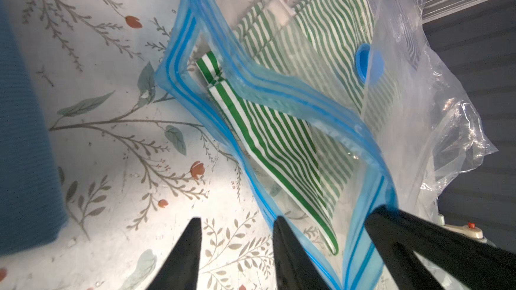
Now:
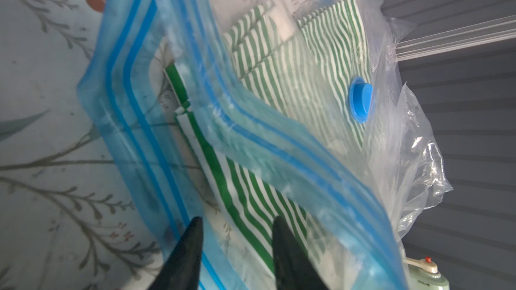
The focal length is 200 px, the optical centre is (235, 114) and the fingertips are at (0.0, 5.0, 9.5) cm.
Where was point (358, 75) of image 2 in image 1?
[364, 42]
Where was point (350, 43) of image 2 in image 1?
[352, 14]
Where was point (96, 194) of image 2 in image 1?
[145, 140]
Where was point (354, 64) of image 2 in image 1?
[358, 32]
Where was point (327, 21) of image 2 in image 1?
out of view
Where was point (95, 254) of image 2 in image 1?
[149, 175]
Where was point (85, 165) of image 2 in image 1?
[137, 123]
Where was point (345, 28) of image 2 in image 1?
[345, 1]
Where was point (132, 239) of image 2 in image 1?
[170, 169]
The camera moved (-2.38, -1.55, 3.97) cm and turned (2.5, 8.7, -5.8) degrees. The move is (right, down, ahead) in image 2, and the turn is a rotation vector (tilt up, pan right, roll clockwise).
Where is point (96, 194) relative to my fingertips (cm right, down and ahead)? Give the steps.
Match in image 1: (145, 140)
Lens distortion: small
Without the rotation = (145, 140) rotated by (-2.5, -8.7, 5.8) degrees = (102, 140)
Disparity in y = 140 - 194 = -54 px
Pixels from centre = 140 - 114 = 26 px
Depth = (focal length * move down - pixels from centre * move ahead) / disparity = (200 * (-1.55) - 26 * 3.97) / (-54) = (-310 - 103.22) / (-54) = -413.22 / (-54) = 7.7 cm
Right of the camera: about -5.4 cm
Down from the camera: about 2.9 cm
Offset = (right, down, depth) - fingertips = (-5.4, 2.9, 7.7) - (0.0, 5.0, 9.5) = (-5.4, -2.1, -1.8) cm
Between the fingers? no
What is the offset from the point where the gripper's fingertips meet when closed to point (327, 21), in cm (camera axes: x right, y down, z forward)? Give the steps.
Match in image 1: out of view, so can't triangulate
Depth: about 23.1 cm
Right of the camera: about 10.6 cm
Down from the camera: about -10.1 cm
Offset = (right, down, depth) - fingertips = (10.6, -10.1, 23.1) - (0.0, 5.0, 9.5) = (10.6, -15.1, 13.6) cm
Between the fingers? no
